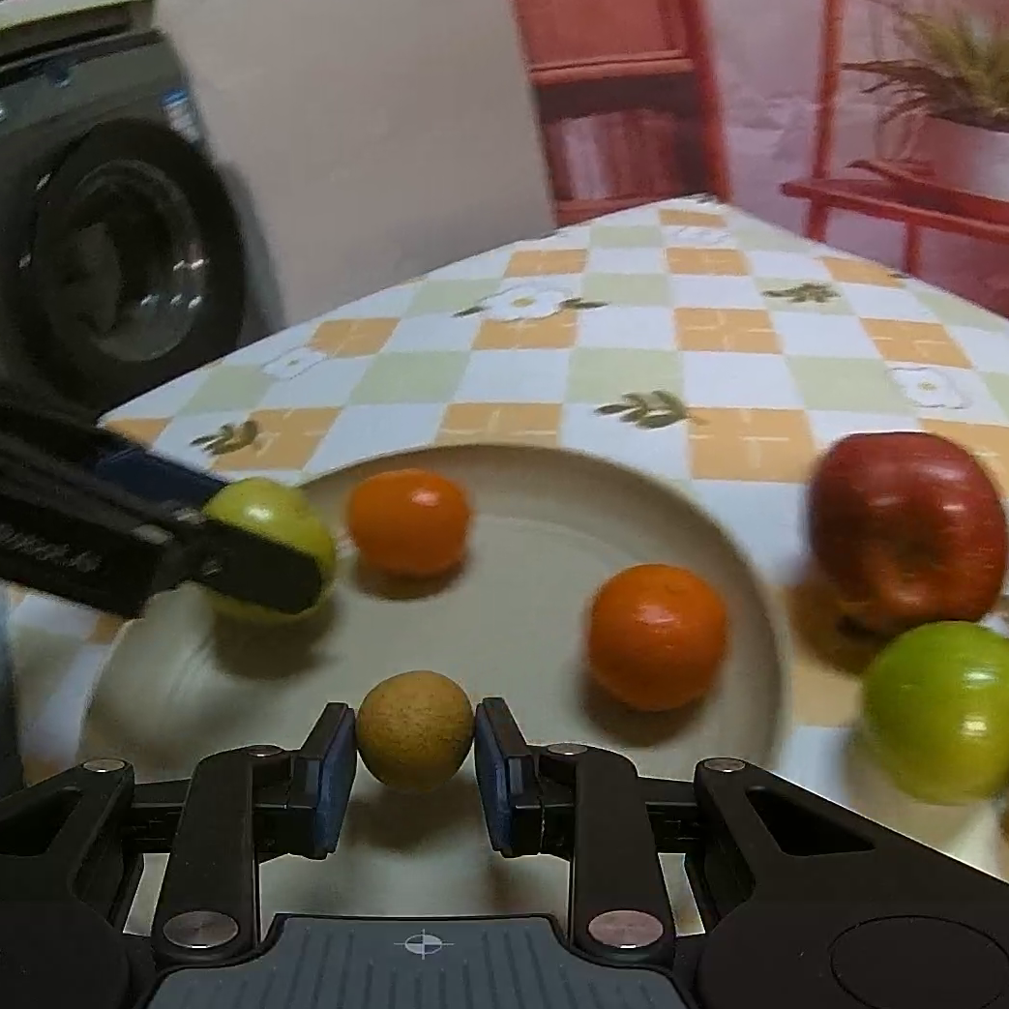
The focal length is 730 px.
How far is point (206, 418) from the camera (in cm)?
39.0
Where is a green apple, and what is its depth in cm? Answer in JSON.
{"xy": [950, 695], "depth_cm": 13.0}
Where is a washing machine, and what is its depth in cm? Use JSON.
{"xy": [63, 206], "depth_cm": 83.0}
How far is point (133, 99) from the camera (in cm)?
93.4
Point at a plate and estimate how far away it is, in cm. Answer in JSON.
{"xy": [192, 686], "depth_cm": 22.6}
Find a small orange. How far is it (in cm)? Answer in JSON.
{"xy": [654, 625], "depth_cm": 17.0}
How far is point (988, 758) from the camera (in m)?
0.121
